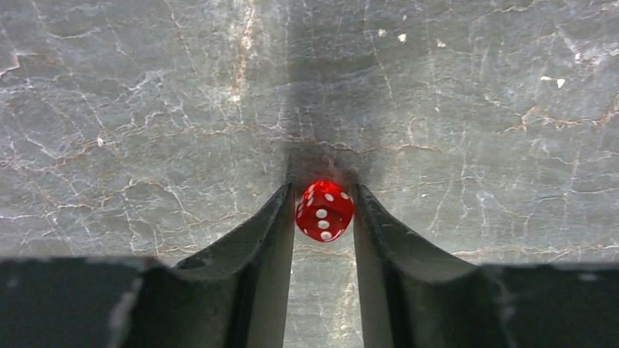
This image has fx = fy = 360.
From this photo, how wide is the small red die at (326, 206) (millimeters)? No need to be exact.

Roughly 20 millimetres.

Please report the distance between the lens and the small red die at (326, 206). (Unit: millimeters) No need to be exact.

The camera is 139 millimetres from the small red die at (326, 206).

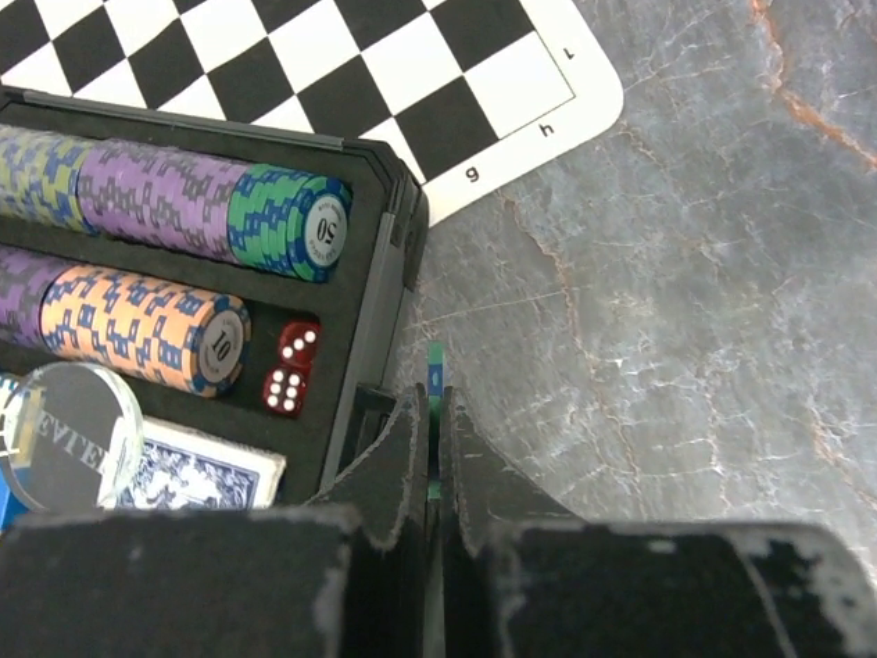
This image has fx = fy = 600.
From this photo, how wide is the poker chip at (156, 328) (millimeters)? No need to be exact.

Roughly 37 millimetres.

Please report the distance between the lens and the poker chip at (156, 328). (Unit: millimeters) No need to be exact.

The camera is 214 millimetres from the poker chip at (156, 328).

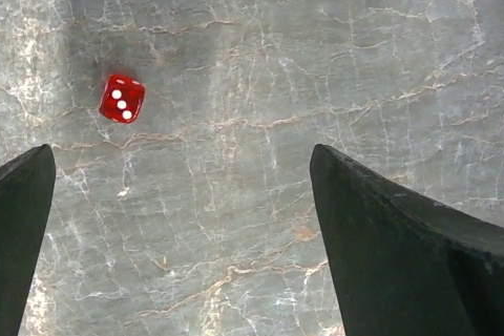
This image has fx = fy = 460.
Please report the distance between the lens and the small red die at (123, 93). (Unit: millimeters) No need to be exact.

The camera is 203 millimetres from the small red die at (123, 93).

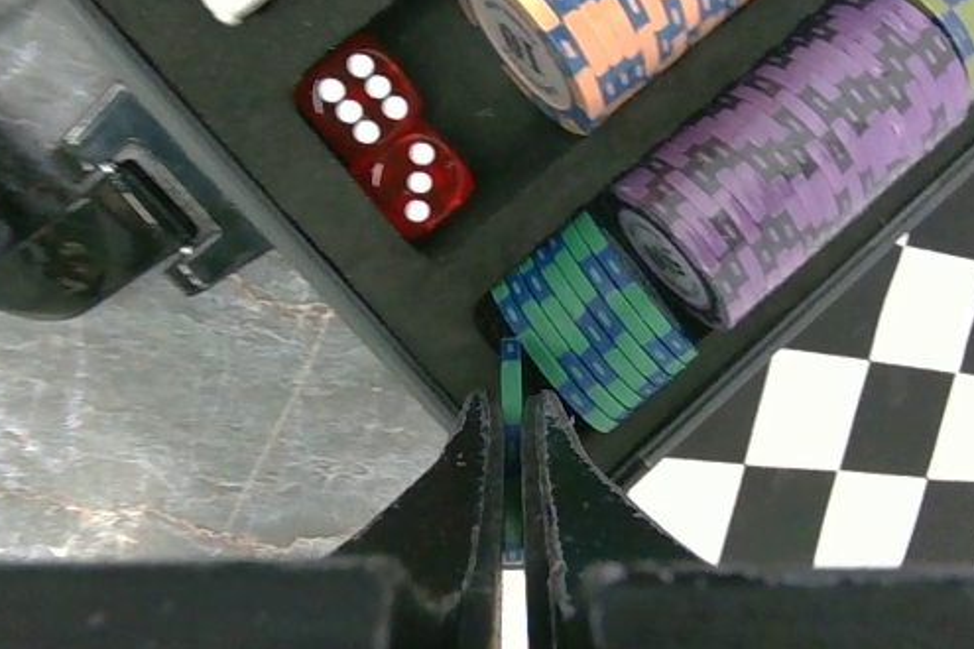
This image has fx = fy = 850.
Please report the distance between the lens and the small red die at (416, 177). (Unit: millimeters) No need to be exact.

The camera is 158 millimetres from the small red die at (416, 177).

